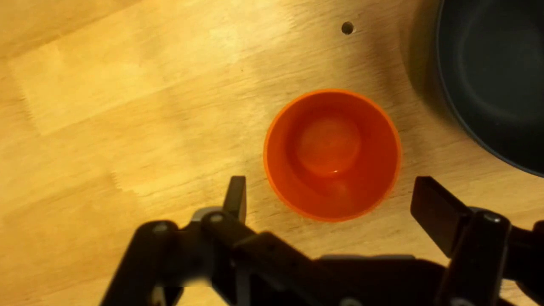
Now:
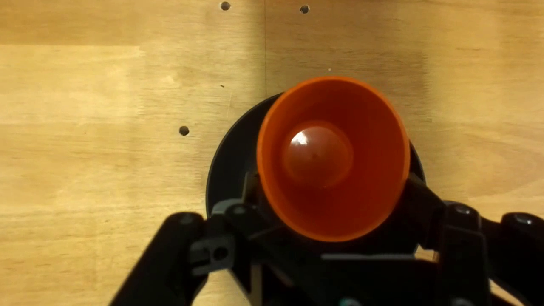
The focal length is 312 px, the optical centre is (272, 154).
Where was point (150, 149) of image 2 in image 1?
[309, 66]
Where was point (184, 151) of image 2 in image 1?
[349, 55]
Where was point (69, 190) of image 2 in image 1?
[241, 137]
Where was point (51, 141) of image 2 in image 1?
[205, 94]
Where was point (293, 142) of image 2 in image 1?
moved
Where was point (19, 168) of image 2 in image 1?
[187, 130]
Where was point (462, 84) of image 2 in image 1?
out of view
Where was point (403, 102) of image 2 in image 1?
out of view
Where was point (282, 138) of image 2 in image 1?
moved
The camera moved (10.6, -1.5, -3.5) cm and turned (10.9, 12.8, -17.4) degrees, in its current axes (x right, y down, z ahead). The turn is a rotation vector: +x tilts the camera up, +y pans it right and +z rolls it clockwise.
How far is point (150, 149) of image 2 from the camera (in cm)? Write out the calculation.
Match in image 1: (309, 66)
Lens distortion: small
Without the rotation = (309, 66) rotated by (-10.9, -12.8, 17.4) degrees = (255, 131)
Parallax in x = 255 − 150 = 105 px
Pixels from centre = 255 − 272 = -17 px
Depth = (focal length × move right − pixels from centre × move ahead) ÷ parallax = (312 × 10.6 − (-17) × (-3.5)) ÷ 105 = (3307.2 − 59.5) ÷ 105 = 3247.7 ÷ 105 = 30.9 cm
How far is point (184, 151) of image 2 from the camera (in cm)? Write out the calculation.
Match in image 1: (349, 55)
Lens distortion: small
Without the rotation = (349, 55) rotated by (-10.9, -12.8, 17.4) degrees = (293, 134)
Parallax in x = 293 − 184 = 109 px
Pixels from centre = 293 − 272 = 21 px
Depth = (focal length × move right − pixels from centre × move ahead) ÷ parallax = (312 × 10.6 − 21 × (-3.5)) ÷ 109 = (3307.2 − (-73.5)) ÷ 109 = 3380.7 ÷ 109 = 31.0 cm
